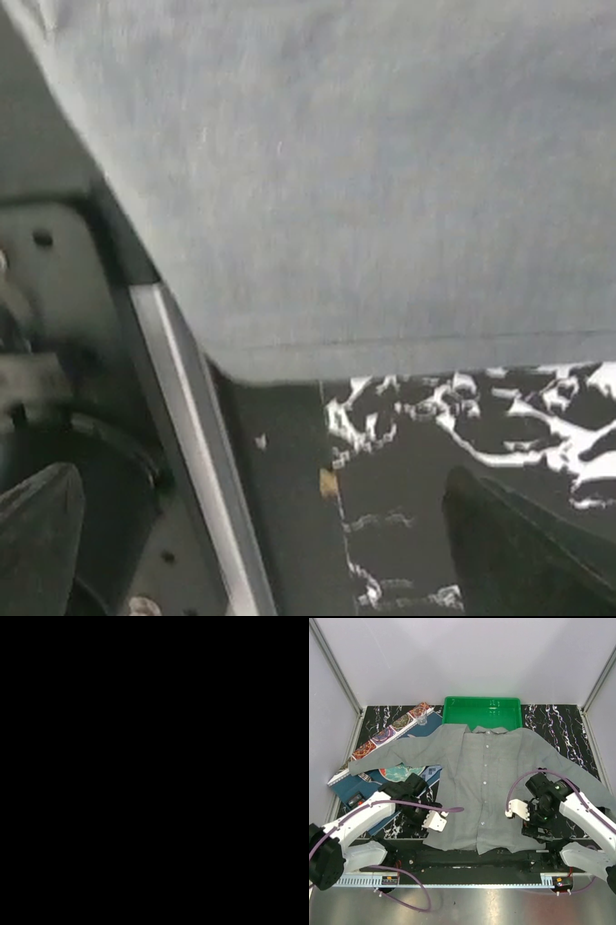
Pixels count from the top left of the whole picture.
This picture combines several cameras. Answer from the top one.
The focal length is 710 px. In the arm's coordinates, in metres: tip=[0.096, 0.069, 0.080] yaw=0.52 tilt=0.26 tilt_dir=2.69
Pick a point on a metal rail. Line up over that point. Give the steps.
Metal rail: pixel (227, 540)
Spot straight below the gripper: (300, 296)
Gap right in the image ≈ -0.028 m
Gap up in the image ≈ -0.119 m
Image right, in the arm's axes = (cos(yaw), sin(yaw)) = (cos(0.52), sin(0.52)) = (0.868, 0.497)
Image up, in the arm's axes = (-sin(yaw), cos(yaw)) = (-0.497, 0.868)
Move = gap right × image right + gap up × image up = -0.028 × (0.868, 0.497) + (-0.119) × (-0.497, 0.868) = (0.035, -0.117) m
Goal = tip + move = (0.096, 0.069) + (0.035, -0.117) = (0.131, -0.048) m
Length of the move = √(0.035² + (-0.117)²) = 0.122 m
Lined up to begin with (within 0.02 m)? 0.122 ≥ 0.02, so no
